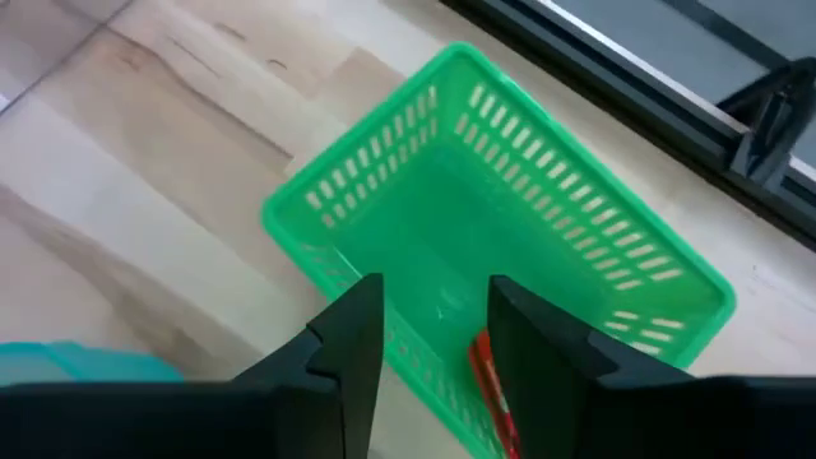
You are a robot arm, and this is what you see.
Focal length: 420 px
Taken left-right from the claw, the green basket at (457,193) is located 1.5 cm to the right.
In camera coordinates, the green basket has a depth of 21.4 cm.
